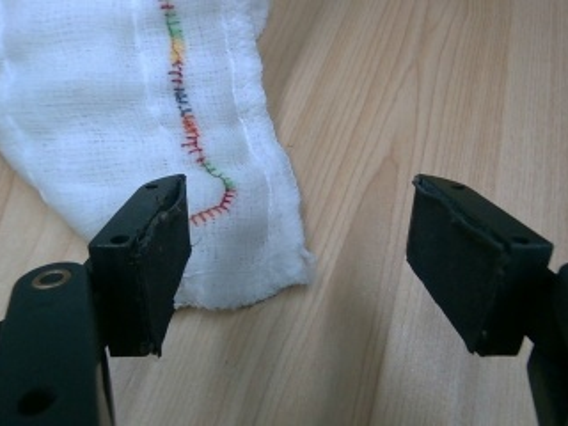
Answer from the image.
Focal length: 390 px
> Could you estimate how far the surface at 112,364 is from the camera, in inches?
4.5 inches
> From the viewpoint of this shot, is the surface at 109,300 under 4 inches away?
yes
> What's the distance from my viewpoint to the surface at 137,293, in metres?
0.071 metres
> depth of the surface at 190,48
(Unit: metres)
0.135 metres
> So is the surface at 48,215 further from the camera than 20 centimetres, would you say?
no
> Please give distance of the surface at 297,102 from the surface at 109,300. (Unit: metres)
0.116 metres
